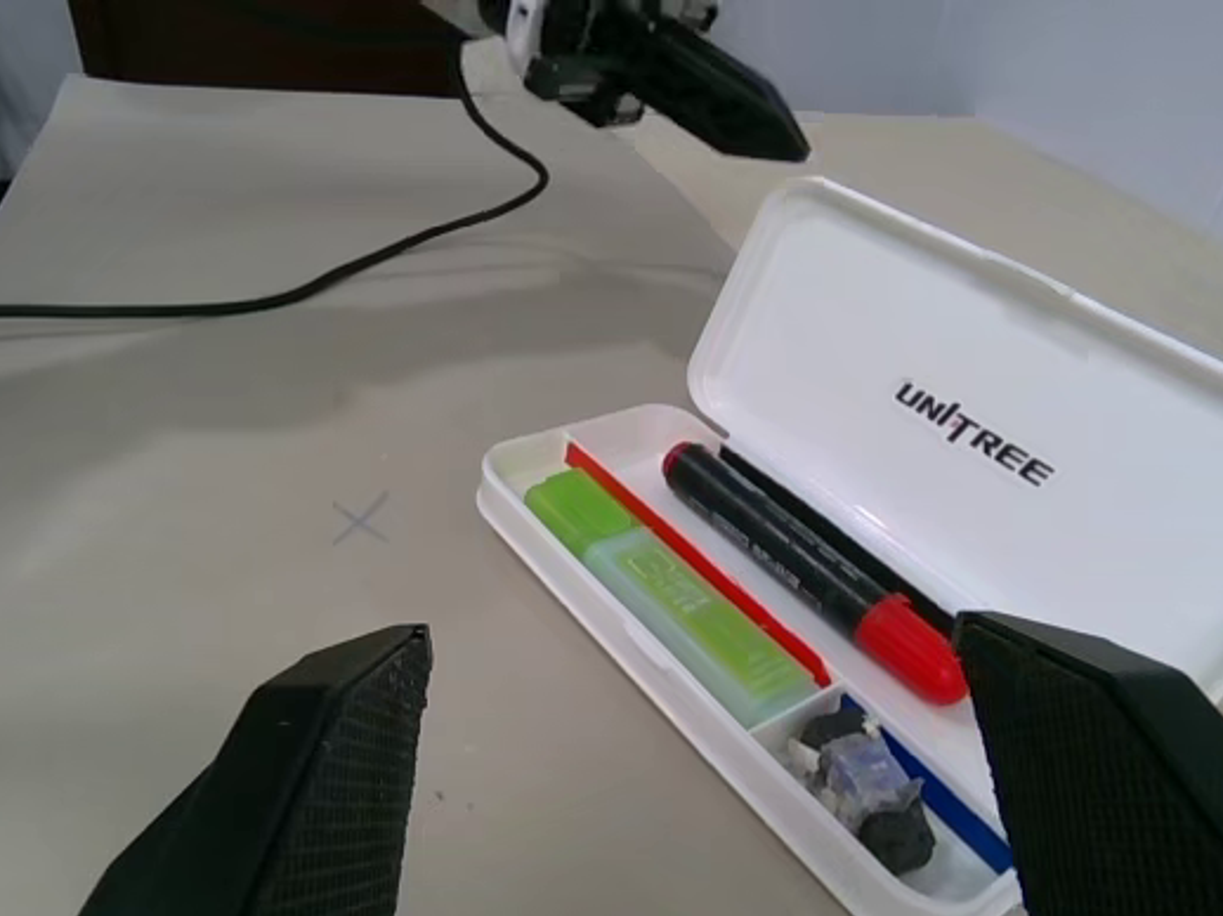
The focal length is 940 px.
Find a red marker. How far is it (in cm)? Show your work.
Location: (879, 619)
Edges: (798, 597), (834, 553)
Span in pixels = sqrt((834 - 798)**2 + (597 - 553)**2) = 57 px
Actual span ~ 1.7 cm
Distance from the camera = focal length * actual span / span in pixels = 940 * 1.7 / 57 = 28.0 cm
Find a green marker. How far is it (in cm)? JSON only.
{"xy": [726, 650], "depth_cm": 25.2}
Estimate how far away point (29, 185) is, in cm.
45.6
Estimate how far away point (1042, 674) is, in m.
0.084
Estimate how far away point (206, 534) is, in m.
0.282
